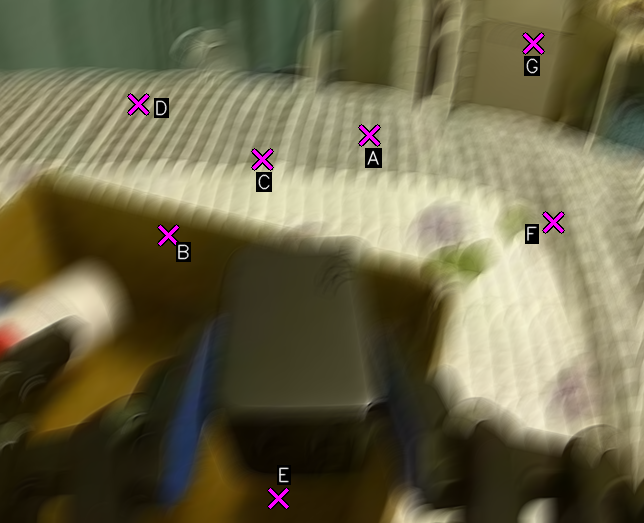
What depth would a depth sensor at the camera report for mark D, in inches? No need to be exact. about 17 inches
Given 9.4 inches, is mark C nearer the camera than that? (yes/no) no
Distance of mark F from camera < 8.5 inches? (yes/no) no
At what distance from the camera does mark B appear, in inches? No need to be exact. about 8 inches
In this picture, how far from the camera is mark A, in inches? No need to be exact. about 16 inches
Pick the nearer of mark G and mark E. mark E
